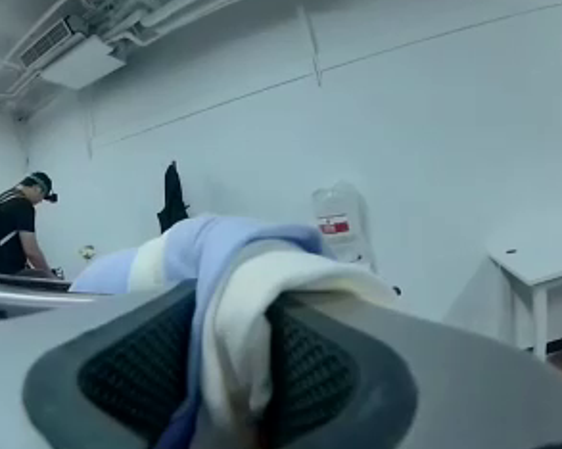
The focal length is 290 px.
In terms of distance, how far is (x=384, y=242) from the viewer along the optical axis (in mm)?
1766

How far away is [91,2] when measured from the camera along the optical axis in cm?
153.4

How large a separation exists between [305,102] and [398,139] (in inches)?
25.06

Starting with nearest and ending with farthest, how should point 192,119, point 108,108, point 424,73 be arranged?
point 424,73, point 192,119, point 108,108

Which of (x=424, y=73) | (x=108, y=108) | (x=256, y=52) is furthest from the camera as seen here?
(x=108, y=108)

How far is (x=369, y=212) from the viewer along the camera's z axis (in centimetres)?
177.2

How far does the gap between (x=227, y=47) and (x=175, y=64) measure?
549 millimetres

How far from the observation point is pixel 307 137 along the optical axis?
183.3 cm

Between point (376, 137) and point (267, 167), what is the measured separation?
744mm

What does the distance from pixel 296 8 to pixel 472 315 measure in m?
2.336

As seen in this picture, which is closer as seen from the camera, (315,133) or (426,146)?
(426,146)

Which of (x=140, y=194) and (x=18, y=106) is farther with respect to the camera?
(x=18, y=106)

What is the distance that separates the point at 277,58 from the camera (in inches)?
71.93

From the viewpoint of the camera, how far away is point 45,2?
152.3cm

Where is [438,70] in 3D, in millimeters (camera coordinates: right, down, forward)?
(993, -861, 1501)

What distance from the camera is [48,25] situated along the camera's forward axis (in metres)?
1.717

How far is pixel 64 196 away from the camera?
2800 mm

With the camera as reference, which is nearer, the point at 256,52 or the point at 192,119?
the point at 256,52

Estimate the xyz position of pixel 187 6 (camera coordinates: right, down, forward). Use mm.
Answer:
(-630, -1493, 1538)

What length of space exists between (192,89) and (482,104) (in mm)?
2082

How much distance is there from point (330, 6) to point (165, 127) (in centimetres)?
165.4

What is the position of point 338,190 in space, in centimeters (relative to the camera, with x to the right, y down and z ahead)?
(32.3, -17.9, 162.3)

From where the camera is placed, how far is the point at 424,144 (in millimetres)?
1607
